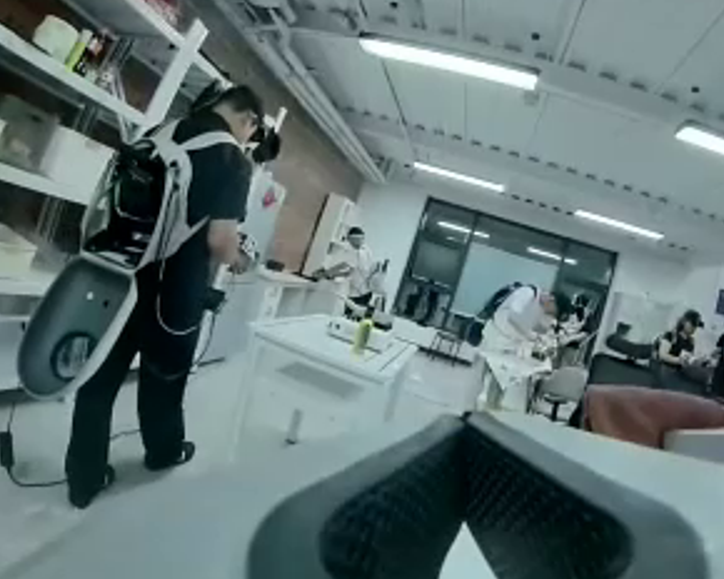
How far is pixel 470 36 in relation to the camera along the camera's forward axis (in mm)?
2242

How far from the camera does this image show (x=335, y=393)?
1.664m

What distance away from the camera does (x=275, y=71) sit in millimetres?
3091

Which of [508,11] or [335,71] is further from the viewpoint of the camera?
[335,71]

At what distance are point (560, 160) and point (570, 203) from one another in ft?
1.968

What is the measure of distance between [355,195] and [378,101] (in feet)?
6.570

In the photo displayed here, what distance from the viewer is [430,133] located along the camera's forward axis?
428.2 centimetres

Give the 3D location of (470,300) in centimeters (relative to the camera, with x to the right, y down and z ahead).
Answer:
(132.1, 15.8, 453.2)

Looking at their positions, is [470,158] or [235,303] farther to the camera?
[470,158]

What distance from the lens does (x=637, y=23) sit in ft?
4.639

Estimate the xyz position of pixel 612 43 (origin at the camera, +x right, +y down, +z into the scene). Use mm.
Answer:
(1489, -1521, 1664)

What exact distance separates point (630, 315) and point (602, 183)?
1.754 metres

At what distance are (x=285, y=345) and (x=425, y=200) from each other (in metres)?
3.585

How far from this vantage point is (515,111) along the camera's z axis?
118.57 inches

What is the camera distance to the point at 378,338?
178.3cm

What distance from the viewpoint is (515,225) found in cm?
432.0

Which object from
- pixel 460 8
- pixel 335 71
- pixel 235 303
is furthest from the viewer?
pixel 335 71

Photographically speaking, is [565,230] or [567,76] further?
[565,230]

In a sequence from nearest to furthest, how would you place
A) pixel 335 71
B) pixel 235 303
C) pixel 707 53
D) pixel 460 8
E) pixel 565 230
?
pixel 707 53
pixel 460 8
pixel 235 303
pixel 335 71
pixel 565 230

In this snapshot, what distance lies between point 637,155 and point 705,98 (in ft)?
3.865

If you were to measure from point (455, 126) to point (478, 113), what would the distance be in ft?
1.705

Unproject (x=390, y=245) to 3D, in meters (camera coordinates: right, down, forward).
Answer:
(0.355, -0.556, 4.820)

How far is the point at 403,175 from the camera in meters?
4.721
